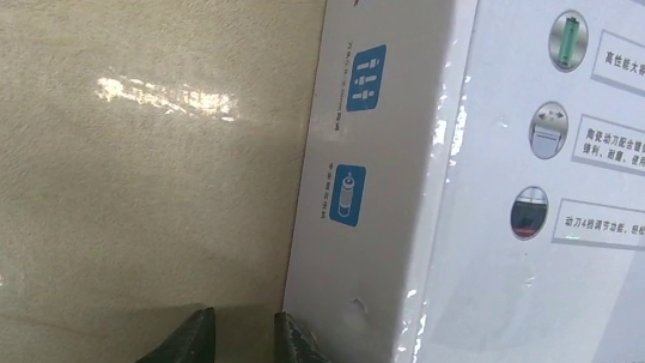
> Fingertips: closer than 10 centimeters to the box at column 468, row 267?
yes
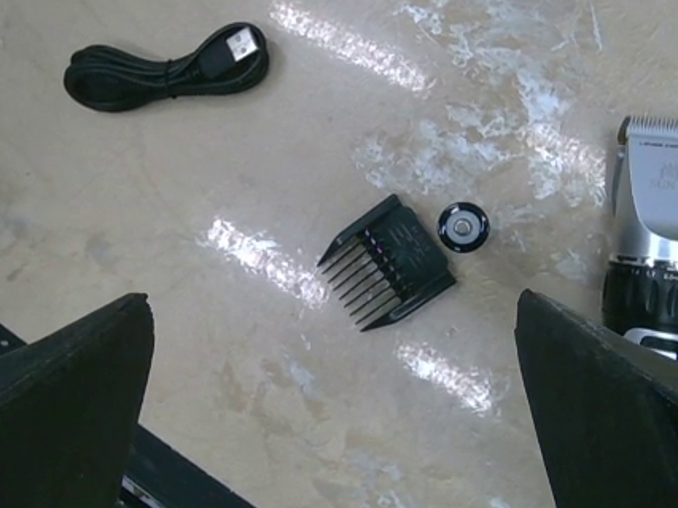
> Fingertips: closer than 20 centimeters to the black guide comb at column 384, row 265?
yes
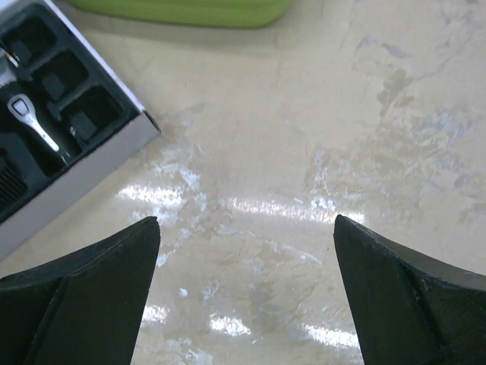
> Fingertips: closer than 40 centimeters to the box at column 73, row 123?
yes
